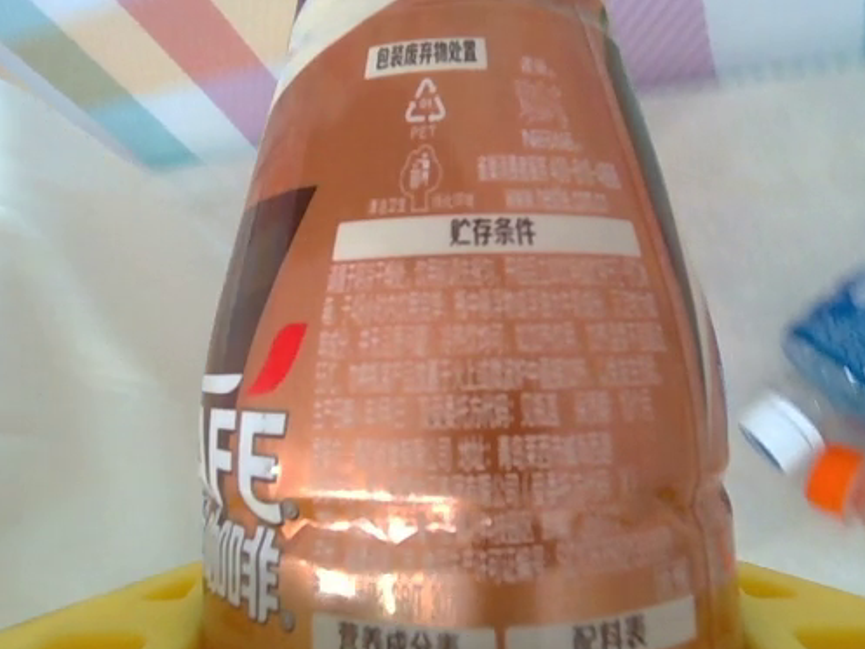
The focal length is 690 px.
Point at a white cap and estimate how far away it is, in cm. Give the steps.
Position in the image: (782, 434)
Endpoints: (761, 452), (801, 411)
Apparent span = √((801 − 761)² + (452 − 411)²) = 57 px
True span ≈ 2.4 cm
Depth = focal length × true span / apparent span = 690 × 2.4 / 57 = 29.1 cm
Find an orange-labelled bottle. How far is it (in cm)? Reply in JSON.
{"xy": [469, 535], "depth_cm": 5.5}
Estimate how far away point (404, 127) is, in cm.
6.7
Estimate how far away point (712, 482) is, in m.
0.067
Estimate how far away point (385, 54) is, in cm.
7.0
